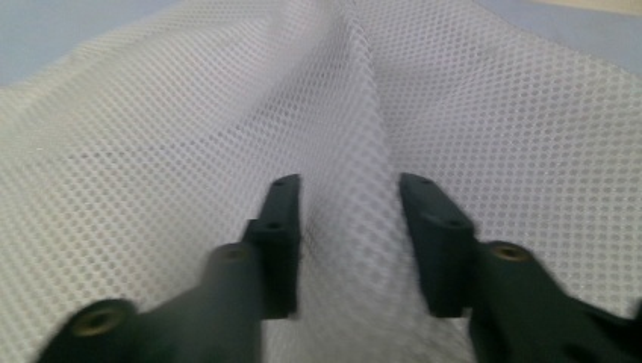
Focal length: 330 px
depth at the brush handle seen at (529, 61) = can't see any brush handle
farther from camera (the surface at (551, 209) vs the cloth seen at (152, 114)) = the cloth seen at (152, 114)
